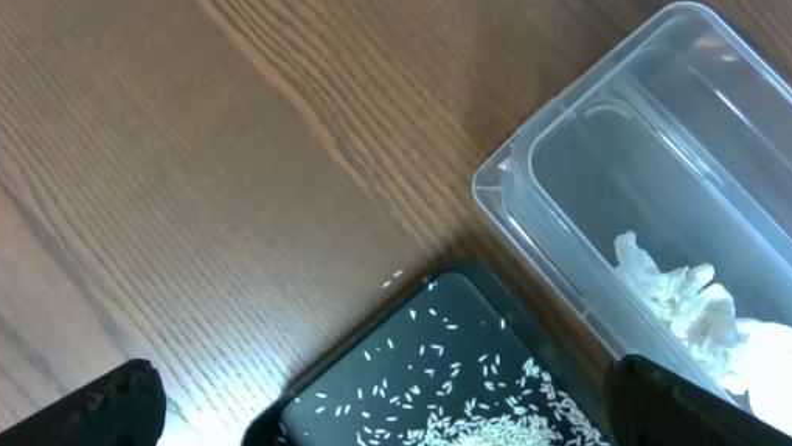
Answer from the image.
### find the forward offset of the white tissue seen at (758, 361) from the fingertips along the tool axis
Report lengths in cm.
About 15.7 centimetres.

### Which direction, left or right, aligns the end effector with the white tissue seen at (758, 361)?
Pretty sure it's right.

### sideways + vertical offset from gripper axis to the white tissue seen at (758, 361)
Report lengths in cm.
You'd move 22.6 centimetres right and 14.2 centimetres down.

